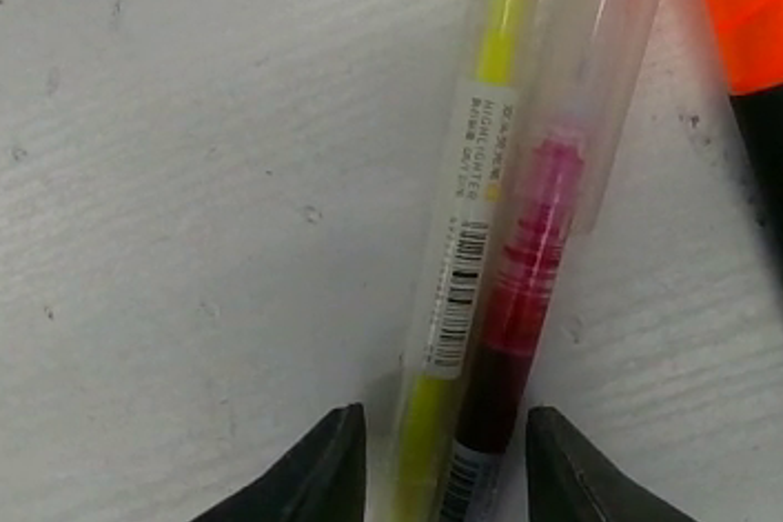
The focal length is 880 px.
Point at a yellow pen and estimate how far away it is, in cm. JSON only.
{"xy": [475, 167], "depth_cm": 14.4}
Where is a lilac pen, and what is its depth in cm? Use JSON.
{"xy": [604, 16], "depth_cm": 13.8}
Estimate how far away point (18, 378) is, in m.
0.154
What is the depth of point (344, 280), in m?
0.149
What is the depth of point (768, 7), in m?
0.128
